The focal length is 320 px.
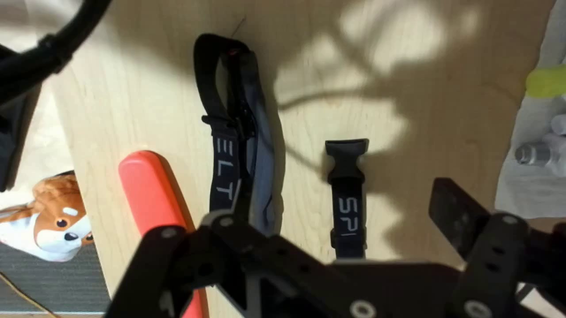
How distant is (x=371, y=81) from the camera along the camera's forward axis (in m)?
0.25

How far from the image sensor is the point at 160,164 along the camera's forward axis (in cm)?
27.8

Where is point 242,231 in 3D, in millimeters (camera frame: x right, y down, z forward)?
(-15, 24, 111)

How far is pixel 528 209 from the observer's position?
29.4 cm

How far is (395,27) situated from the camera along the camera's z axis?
0.781 feet

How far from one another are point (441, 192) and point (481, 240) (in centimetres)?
5.5

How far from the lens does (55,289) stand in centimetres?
134.2

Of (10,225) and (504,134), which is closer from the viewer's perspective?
(504,134)

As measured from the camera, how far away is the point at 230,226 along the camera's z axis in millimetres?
113

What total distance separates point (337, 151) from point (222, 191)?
0.10 m

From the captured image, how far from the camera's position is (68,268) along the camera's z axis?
1294 millimetres

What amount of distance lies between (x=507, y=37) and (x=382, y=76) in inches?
3.66

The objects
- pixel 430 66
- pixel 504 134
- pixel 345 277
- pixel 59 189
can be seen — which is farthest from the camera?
pixel 59 189

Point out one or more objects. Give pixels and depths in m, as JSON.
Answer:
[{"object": "buckle", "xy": [346, 156], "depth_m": 0.272}]

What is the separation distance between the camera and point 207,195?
0.978ft

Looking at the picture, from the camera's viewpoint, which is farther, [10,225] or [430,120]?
[10,225]

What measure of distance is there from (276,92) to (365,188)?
117 millimetres

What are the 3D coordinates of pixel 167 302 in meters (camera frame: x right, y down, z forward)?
(-0.030, 0.037, 0.083)
